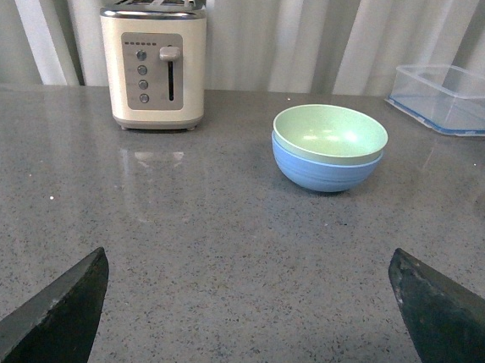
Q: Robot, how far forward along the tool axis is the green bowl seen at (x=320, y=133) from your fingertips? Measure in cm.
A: Estimated 37.9 cm.
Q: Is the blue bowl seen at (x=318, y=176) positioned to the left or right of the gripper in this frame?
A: Right for the blue bowl seen at (x=318, y=176).
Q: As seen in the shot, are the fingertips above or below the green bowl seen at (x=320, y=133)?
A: The fingertips appear below the green bowl seen at (x=320, y=133) in the shot.
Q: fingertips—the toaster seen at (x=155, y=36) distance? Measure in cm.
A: Something like 43.8 cm.
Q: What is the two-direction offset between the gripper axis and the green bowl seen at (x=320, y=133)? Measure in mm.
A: It's 143 mm right and 102 mm down in the gripper's frame.
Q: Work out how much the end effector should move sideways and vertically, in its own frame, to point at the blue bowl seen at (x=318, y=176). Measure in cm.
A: The alignment correction needed for the blue bowl seen at (x=318, y=176) in the gripper's frame is 11.1 cm right and 11.0 cm down.
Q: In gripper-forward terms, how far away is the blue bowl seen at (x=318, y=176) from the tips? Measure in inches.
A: That'd be 10.4 in.
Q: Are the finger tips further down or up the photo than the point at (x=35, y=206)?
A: The finger tips are further down in the photo.
